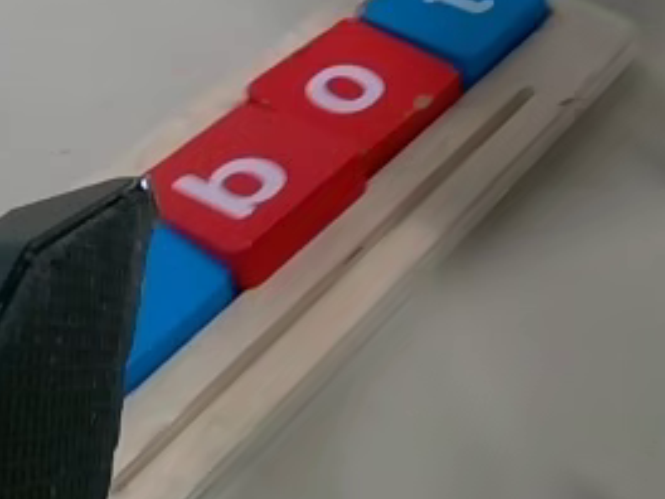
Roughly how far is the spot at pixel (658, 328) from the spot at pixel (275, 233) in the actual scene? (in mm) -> 64 millimetres
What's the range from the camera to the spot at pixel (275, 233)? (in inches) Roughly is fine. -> 7 inches
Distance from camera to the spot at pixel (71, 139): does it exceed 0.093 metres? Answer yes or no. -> Yes
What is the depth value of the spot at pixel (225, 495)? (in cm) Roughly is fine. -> 15 centimetres
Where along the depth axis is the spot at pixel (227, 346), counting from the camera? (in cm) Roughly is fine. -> 16 centimetres
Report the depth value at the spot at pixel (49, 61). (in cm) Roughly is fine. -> 22 centimetres
